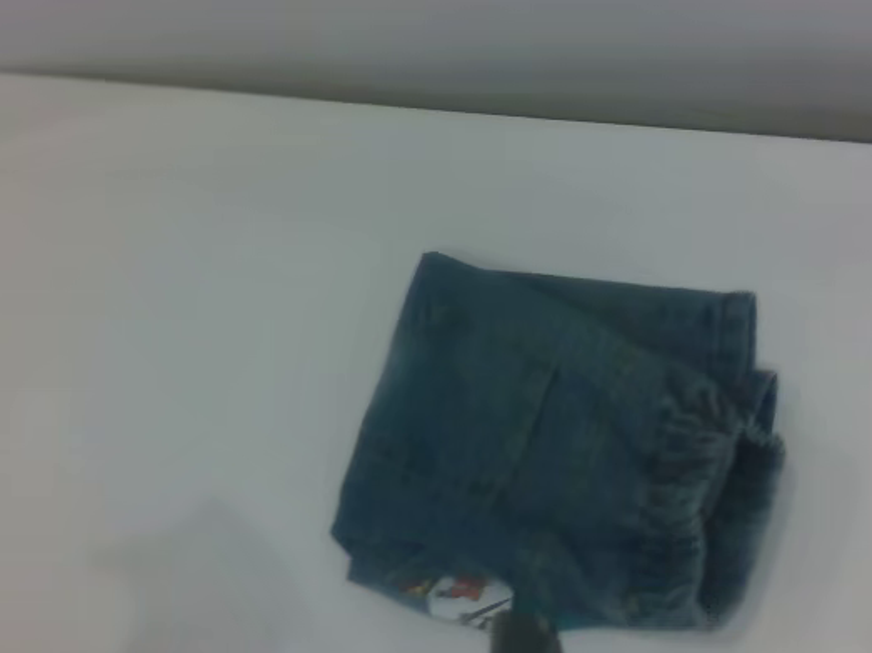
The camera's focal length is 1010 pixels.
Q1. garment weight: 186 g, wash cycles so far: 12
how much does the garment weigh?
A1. 186 g

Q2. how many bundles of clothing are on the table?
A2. just one

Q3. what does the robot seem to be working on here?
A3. it looks like it's folding or handling a piece of clothing on a table.

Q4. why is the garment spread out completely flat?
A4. it isn't spread out flat, it's folded up into a compact bundle.

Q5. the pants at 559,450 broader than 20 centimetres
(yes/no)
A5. Yes

